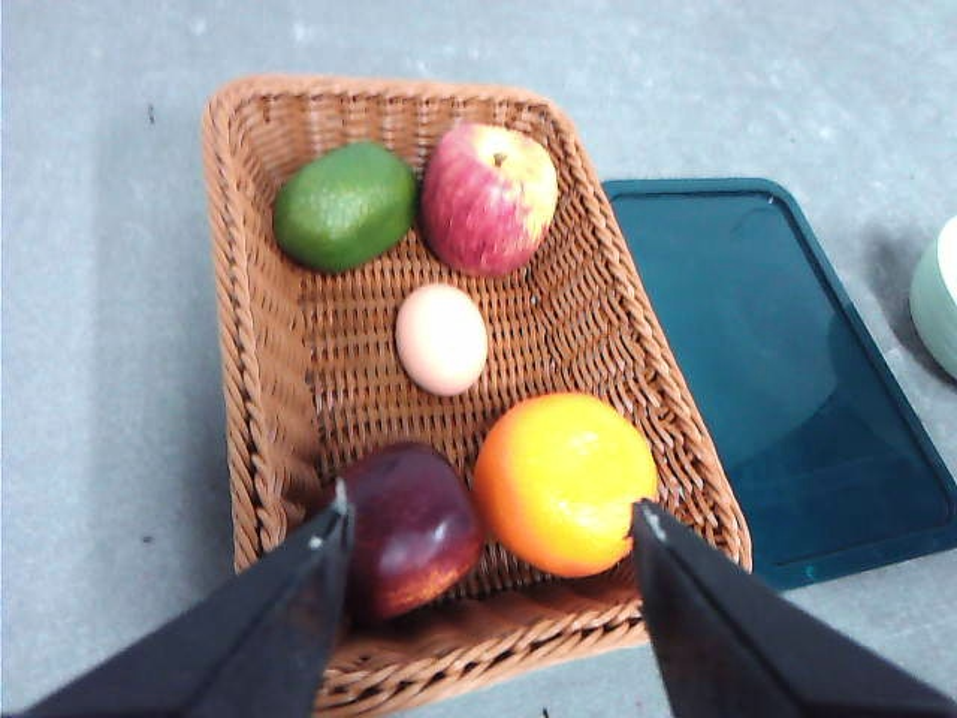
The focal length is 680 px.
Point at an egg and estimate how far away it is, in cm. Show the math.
Position in the image: (441, 340)
Edges: (441, 283), (441, 395)
Apparent size = 395 − 283 = 112 px
Real size ≈ 5.6 cm
Depth = focal length × real size ÷ apparent size = 680 × 5.6 ÷ 112 = 34.0 cm
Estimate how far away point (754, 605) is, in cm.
8.8
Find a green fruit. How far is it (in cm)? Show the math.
Position in the image: (346, 205)
Edges: (278, 244), (414, 170)
Apparent size = √((414 − 278)² + (244 − 170)²) = 155 px
Real size ≈ 7.8 cm
Depth = focal length × real size ÷ apparent size = 680 × 7.8 ÷ 155 = 34.2 cm
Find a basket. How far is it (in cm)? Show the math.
Position in the image: (254, 299)
Edges: (220, 323), (655, 320)
Apparent size = √((655 − 220)² + (323 − 320)²) = 435 px
Real size ≈ 19.7 cm
Depth = focal length × real size ÷ apparent size = 680 × 19.7 ÷ 435 = 30.8 cm
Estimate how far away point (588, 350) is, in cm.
35.1
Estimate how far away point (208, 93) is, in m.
0.421
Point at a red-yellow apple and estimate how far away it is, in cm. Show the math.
Position in the image: (488, 196)
Edges: (464, 271), (509, 128)
Apparent size = √((509 − 464)² + (271 − 128)²) = 150 px
Real size ≈ 7.7 cm
Depth = focal length × real size ÷ apparent size = 680 × 7.7 ÷ 150 = 34.9 cm
